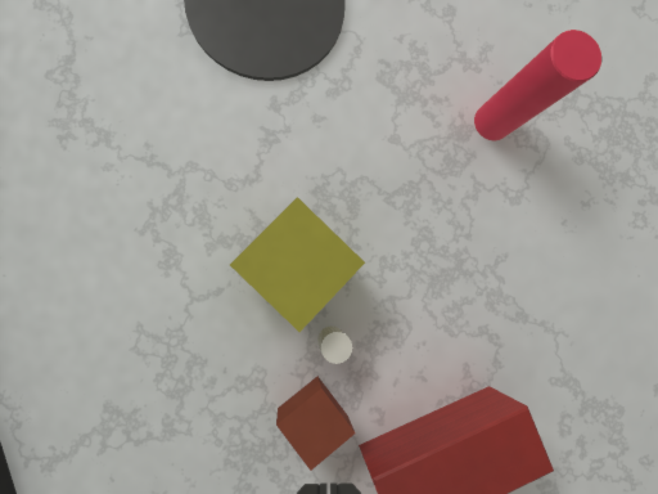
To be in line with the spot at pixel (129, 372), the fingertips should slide 112 millimeters left.
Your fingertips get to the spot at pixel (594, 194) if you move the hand 174 millimeters right, 89 millimeters up and 160 millimeters forward.
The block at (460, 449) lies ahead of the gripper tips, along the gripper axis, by 82 millimeters.
